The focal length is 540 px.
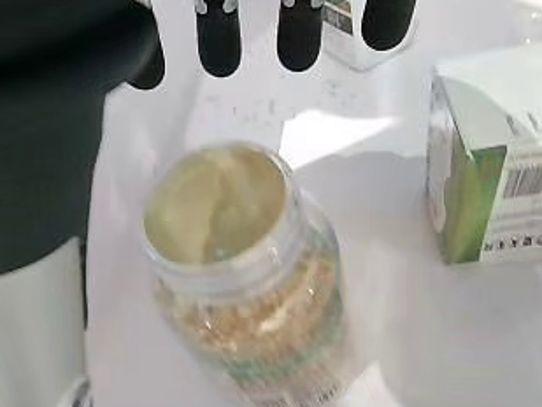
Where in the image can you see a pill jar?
(246, 283)

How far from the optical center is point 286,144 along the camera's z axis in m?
0.26

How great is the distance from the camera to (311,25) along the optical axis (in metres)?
0.15

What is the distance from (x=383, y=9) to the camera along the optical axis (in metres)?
0.14

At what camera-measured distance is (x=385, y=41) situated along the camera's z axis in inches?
5.95
